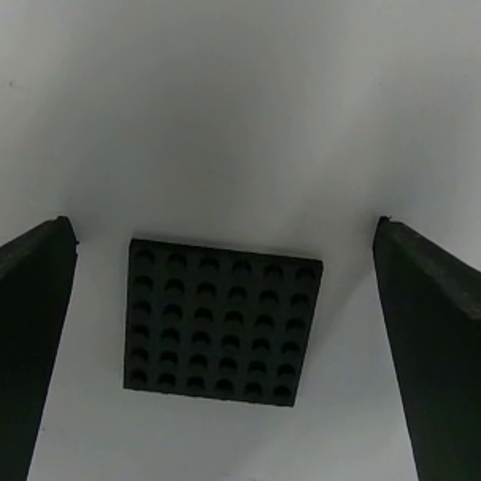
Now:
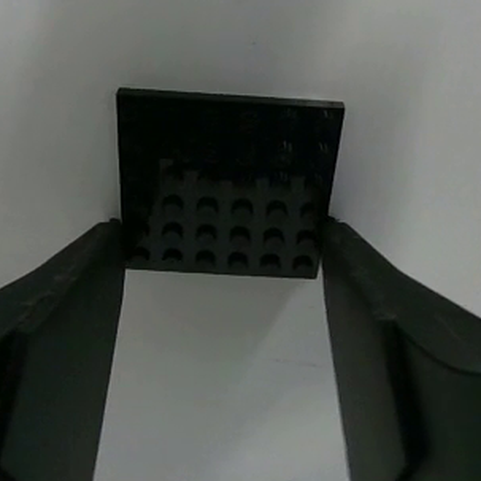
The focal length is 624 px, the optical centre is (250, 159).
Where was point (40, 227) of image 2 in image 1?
hidden
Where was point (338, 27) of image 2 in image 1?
[292, 200]
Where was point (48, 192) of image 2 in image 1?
hidden
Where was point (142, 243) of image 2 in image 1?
moved
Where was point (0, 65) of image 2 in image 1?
[2, 204]
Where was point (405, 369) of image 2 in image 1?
on the gripper
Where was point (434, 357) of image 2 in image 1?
on the gripper
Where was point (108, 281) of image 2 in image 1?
on the gripper
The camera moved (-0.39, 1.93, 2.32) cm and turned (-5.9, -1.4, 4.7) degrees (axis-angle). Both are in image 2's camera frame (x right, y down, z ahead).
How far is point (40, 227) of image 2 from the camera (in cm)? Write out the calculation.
In image 1: hidden, so can't triangulate
Depth by eye ≈ 14.9 cm
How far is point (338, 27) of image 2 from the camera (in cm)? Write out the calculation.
In image 1: (292, 200)
Lens distortion: small
Without the rotation = (292, 200) rotated by (5.9, 1.4, -4.7) degrees = (308, 132)
Disparity in y = 132 - 27 = 105 px
Pixels from centre = 132 - 159 = -27 px
Depth = (focal length × move down - pixels from centre × move ahead) / disparity = (624 × 1.93 - (-27) × 2.32) / 105 = (1204.32 - (-62.64)) / 105 = 1266.96 / 105 = 12.1 cm
